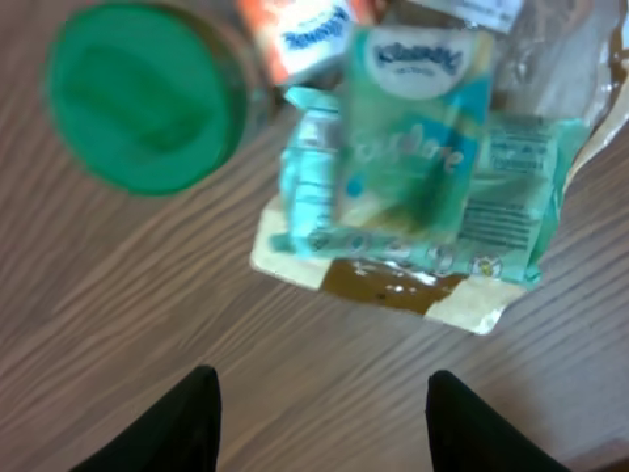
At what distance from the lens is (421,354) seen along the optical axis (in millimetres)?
281

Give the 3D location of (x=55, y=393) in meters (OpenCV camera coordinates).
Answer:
(-0.201, 0.123, 0.339)

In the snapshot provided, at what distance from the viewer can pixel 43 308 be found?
11.98 inches

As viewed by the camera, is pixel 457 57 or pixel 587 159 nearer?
pixel 457 57

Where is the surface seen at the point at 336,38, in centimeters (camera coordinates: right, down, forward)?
(0.9, -8.3, 17.8)

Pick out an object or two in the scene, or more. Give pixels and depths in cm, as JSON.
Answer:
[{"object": "green-lidded jar", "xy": [144, 97], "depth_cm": 14.7}, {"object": "orange-and-white packet", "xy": [305, 26], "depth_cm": 17.8}, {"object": "brown pouch", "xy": [376, 283], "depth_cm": 25.0}, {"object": "teal Kleenex pack", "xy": [410, 131], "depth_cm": 14.8}]

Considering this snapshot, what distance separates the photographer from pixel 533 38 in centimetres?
19.4

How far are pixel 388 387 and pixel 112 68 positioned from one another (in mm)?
252

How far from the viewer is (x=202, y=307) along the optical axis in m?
0.286

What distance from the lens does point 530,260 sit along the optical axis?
167 millimetres

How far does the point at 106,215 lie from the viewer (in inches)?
10.51

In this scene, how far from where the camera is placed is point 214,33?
0.484 feet

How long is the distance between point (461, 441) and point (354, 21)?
6.33 inches

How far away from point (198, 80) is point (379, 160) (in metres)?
0.068

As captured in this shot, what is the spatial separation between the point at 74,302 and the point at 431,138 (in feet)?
0.877

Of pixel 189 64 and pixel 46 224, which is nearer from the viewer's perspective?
pixel 189 64

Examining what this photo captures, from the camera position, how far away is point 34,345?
320mm

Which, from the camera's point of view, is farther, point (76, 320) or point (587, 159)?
point (76, 320)
